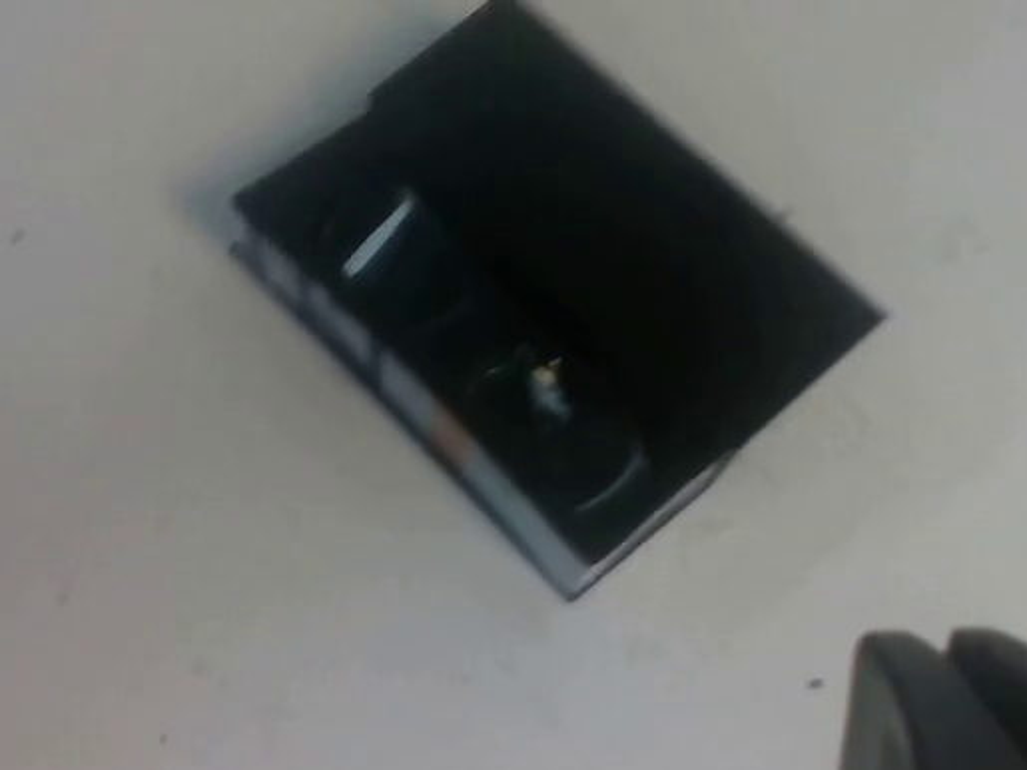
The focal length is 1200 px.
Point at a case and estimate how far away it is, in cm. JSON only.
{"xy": [457, 455], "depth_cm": 37.3}
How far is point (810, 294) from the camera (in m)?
0.37
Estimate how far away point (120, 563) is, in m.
0.37
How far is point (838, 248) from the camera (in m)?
0.44
